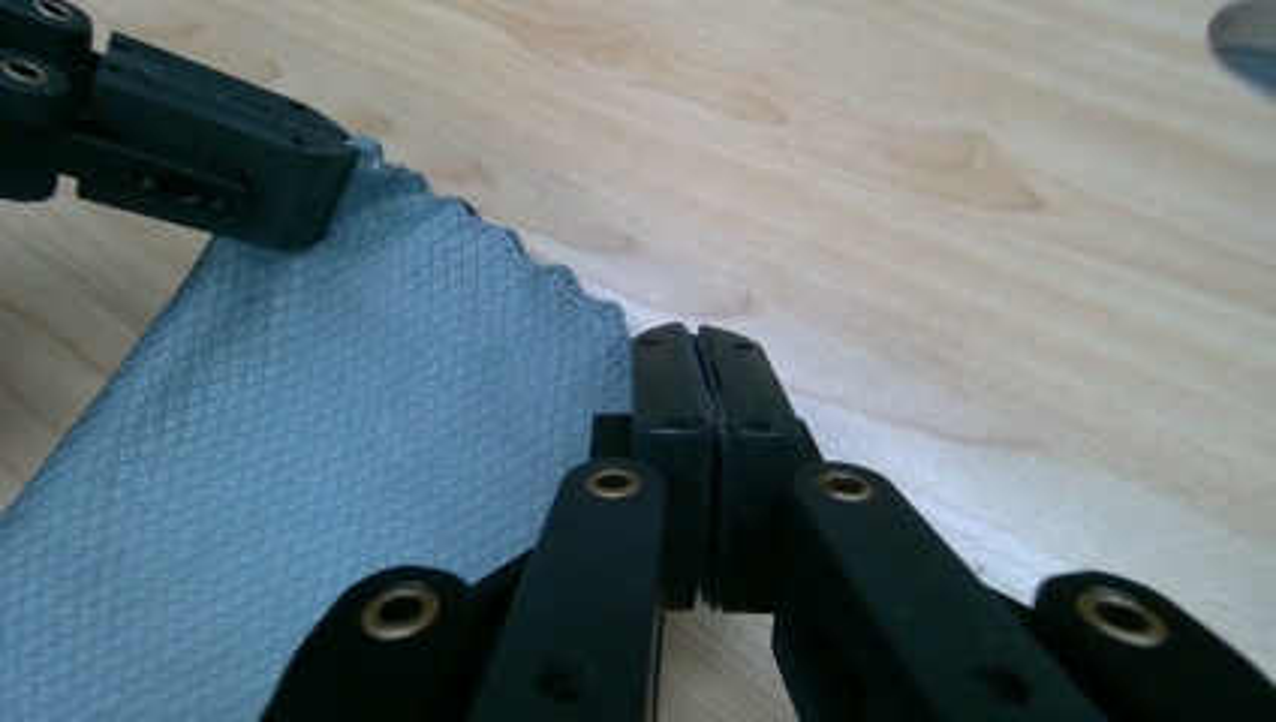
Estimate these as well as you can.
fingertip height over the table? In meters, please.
0.027 metres
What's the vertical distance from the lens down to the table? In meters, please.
0.130 metres
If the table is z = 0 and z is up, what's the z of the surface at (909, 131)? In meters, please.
0.000 metres
